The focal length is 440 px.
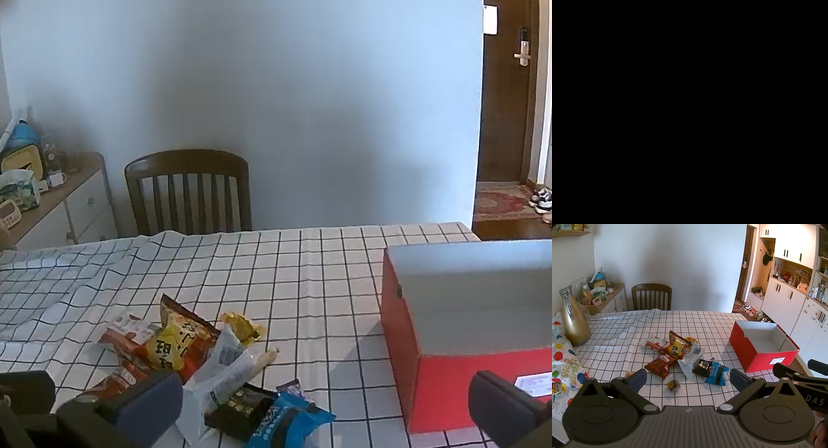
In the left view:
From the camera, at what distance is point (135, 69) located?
1.330 m

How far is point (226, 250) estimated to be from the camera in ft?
2.620

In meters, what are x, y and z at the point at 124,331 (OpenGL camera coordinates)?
(-0.205, -0.137, -0.554)

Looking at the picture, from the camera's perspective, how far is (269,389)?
1.551 feet

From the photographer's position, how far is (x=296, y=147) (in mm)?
1423

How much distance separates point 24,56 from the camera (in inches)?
51.15

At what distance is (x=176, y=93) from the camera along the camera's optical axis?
4.466 ft

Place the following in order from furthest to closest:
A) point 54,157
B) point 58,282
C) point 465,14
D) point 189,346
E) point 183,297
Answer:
point 54,157 → point 465,14 → point 58,282 → point 183,297 → point 189,346

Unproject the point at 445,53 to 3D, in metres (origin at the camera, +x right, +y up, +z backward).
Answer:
(0.521, 0.556, -1.266)

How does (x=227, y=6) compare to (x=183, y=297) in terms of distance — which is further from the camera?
(x=227, y=6)

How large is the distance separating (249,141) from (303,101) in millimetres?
216

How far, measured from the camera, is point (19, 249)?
922 mm

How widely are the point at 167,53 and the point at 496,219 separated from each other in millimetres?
2185

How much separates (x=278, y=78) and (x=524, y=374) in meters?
1.175

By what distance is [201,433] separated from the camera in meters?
0.412

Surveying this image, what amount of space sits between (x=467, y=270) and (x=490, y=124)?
2.770 m

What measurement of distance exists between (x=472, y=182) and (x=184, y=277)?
1123 mm

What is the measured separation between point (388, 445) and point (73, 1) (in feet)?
4.950

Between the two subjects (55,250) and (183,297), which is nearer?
(183,297)

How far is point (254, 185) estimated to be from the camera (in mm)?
1477

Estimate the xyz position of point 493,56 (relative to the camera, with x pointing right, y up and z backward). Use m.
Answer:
(1.469, 1.214, -2.677)

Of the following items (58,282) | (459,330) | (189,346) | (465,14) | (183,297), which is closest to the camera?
(189,346)
